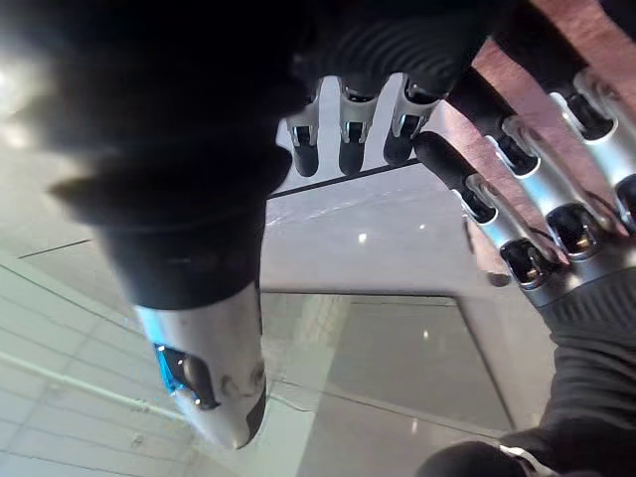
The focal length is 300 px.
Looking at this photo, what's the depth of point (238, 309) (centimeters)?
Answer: 6.6 cm
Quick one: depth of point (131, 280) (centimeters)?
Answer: 6.2 cm
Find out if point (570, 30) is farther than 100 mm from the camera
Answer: Yep
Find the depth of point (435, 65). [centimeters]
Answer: 7.3 cm
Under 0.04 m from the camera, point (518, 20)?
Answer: Nope
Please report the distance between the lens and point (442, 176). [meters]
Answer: 0.138 m
